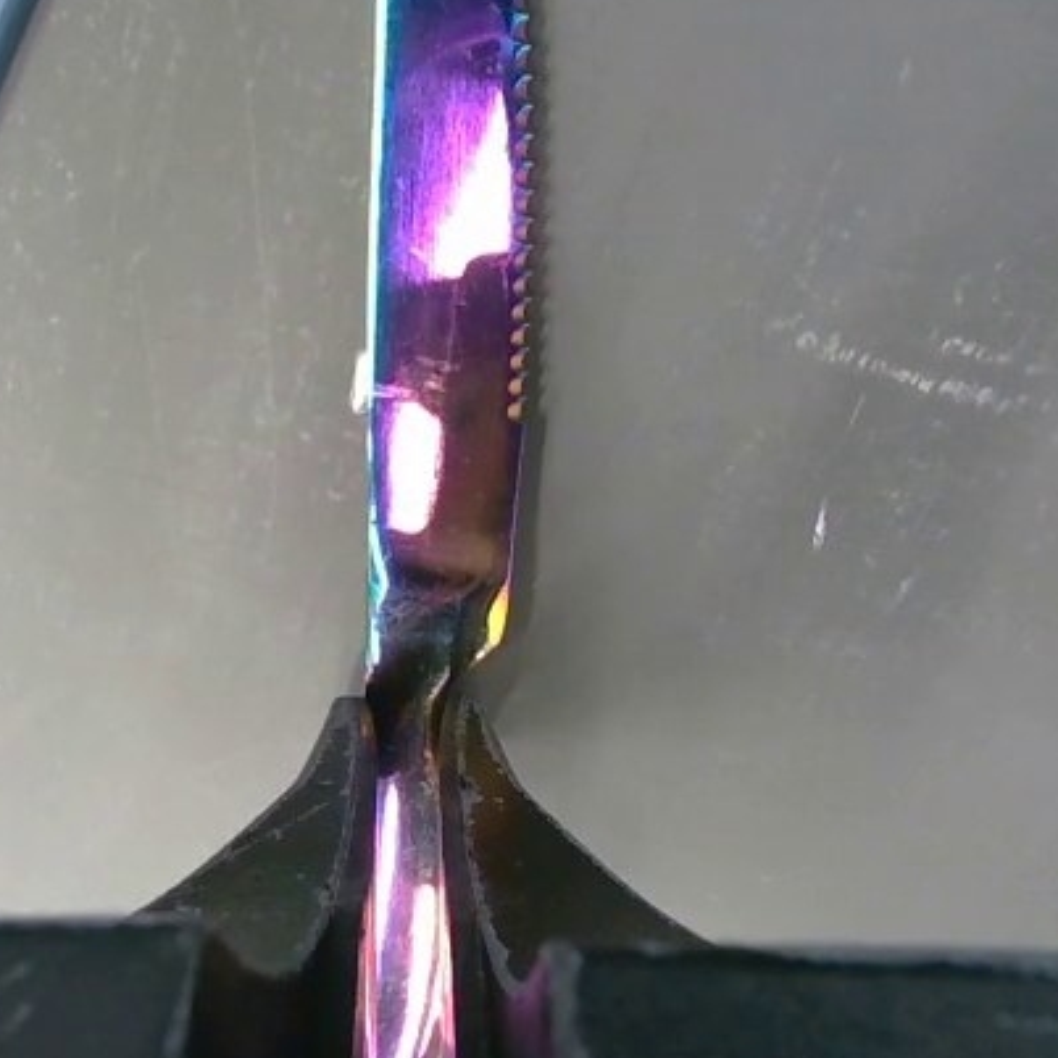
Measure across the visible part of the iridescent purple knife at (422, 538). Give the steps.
Actual span ≈ 1.8 cm
Endpoints: (369, 537), (511, 542)
Span in the image = sqrt((511 - 369)^2 + (542 - 537)^2) = 142 px
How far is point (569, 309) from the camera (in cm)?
12.5
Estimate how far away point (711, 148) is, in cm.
11.6
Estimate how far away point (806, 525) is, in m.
0.132
